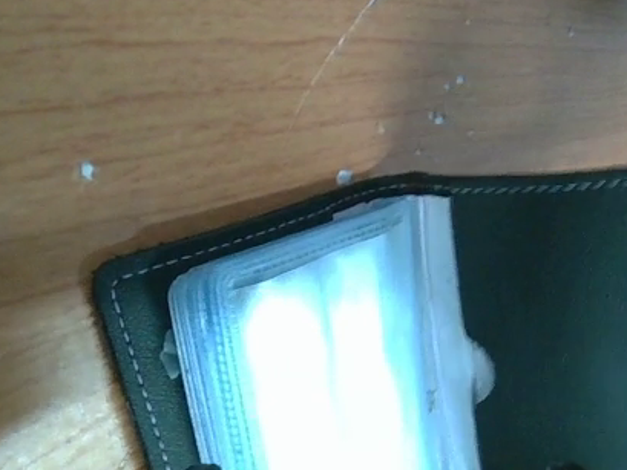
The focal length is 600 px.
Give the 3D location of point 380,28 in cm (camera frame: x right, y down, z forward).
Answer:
(1.7, -5.2, 15.5)

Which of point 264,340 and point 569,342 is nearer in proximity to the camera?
point 264,340

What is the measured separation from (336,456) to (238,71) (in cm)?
9.0

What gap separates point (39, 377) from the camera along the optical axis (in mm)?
109

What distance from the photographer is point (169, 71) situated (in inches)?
4.69

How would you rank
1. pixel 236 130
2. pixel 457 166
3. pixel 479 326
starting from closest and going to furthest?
pixel 236 130 < pixel 479 326 < pixel 457 166

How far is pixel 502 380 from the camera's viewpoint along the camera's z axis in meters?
0.155

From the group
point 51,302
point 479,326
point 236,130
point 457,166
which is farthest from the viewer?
point 457,166

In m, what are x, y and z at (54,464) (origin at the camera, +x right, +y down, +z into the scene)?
(-0.047, 0.042, 0.111)

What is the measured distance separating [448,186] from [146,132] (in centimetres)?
7.2

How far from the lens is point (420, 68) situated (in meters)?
0.167

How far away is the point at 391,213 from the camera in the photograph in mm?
146

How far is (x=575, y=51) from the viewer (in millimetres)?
226

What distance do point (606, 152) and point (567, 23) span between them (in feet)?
0.217

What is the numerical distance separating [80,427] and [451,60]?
0.136 m

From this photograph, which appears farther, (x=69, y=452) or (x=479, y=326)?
(x=479, y=326)

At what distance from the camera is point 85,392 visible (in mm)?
114

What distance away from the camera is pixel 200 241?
124 millimetres

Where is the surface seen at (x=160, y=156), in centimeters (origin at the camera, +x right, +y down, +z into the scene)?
(-2.9, -1.5, 12.0)

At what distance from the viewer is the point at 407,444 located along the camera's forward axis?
0.158m

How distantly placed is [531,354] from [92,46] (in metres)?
0.120

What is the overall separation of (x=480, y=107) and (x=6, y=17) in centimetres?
13.3
